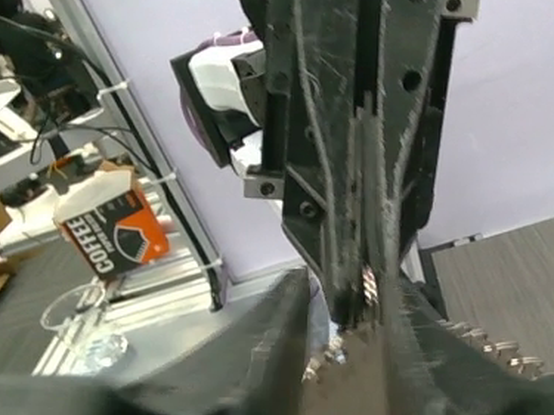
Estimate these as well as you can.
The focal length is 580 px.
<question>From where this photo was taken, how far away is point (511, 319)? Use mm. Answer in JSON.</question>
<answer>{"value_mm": 599}</answer>
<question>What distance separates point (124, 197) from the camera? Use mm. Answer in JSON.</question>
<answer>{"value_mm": 1016}</answer>
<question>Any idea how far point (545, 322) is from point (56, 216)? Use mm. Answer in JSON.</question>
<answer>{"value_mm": 781}</answer>
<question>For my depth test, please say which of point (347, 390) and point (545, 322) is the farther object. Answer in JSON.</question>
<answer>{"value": "point (545, 322)"}</answer>
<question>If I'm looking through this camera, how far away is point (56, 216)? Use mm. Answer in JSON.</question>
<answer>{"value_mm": 1007}</answer>
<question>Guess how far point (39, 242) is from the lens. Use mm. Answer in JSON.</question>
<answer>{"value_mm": 1339}</answer>
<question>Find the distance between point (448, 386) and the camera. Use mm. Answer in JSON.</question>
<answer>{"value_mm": 73}</answer>
